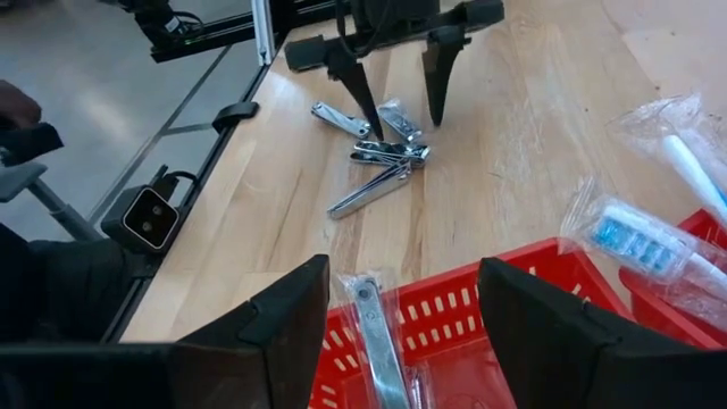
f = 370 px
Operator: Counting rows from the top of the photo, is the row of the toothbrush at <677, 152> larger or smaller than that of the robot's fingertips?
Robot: Smaller.
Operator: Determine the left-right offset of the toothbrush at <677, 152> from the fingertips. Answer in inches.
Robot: Right 5 inches.
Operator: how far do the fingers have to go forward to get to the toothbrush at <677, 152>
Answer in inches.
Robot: Roughly 3 inches.
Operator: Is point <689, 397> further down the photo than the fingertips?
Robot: Yes.
